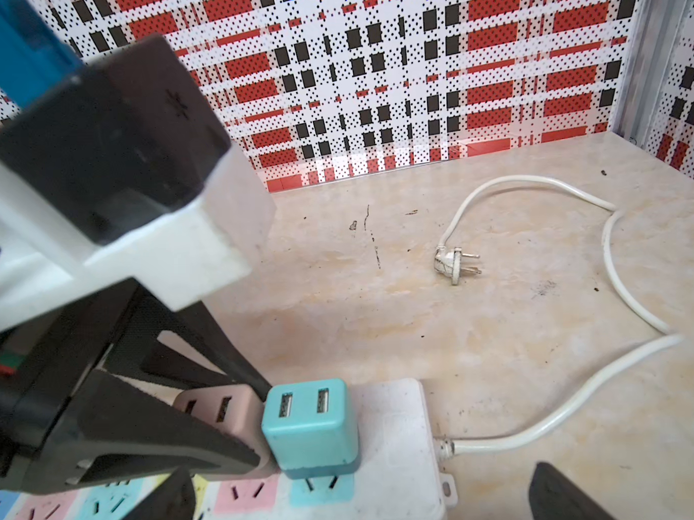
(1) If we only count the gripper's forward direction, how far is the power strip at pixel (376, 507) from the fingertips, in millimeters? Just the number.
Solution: 42
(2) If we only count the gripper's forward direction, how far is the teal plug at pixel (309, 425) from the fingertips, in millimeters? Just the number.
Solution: 50
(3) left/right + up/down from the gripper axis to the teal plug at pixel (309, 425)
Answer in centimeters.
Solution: left: 2.0, then down: 3.0
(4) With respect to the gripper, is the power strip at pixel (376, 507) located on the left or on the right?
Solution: right
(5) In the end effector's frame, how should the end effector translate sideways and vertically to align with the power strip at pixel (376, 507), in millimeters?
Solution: right: 11, then down: 73
